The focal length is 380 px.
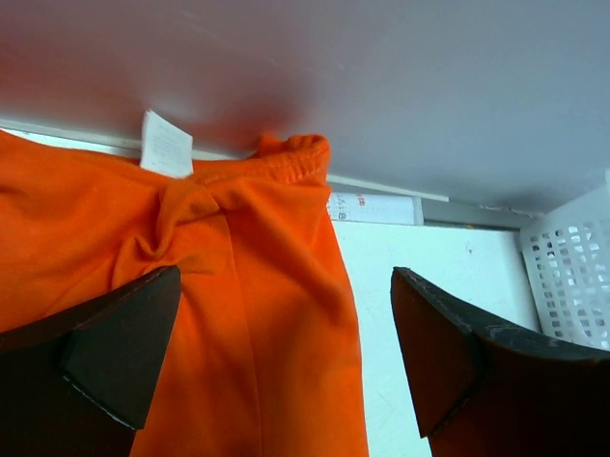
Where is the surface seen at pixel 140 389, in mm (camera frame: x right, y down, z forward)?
(-50, 49, 113)

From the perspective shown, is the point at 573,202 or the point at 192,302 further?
the point at 573,202

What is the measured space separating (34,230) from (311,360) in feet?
0.395

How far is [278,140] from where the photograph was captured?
8.05 inches

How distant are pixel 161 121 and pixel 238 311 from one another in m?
0.093

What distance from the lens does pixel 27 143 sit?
0.125 metres

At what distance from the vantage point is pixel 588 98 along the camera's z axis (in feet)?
0.669

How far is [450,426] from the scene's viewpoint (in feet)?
0.298

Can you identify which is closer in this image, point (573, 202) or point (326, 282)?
point (326, 282)

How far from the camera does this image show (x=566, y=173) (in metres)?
0.320

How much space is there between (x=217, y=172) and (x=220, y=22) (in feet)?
0.191

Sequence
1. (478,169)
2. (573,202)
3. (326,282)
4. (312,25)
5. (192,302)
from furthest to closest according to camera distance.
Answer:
(573,202), (478,169), (326,282), (192,302), (312,25)

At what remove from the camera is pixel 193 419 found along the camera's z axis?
14.3cm

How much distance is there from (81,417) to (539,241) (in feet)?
1.547

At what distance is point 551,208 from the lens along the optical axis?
443mm

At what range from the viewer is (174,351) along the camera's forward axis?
0.144 m

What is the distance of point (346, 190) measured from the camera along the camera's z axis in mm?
279

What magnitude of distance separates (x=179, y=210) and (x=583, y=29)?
17.4 cm

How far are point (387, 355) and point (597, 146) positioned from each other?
210 mm

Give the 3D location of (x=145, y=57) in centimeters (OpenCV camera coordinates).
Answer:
(-5.8, -6.2, 13.5)

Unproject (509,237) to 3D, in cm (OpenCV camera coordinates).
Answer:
(22.8, 1.0, 42.6)

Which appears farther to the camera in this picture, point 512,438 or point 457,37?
point 457,37

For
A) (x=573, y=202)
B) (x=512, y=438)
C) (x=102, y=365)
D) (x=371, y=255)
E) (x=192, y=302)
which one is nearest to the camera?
(x=512, y=438)
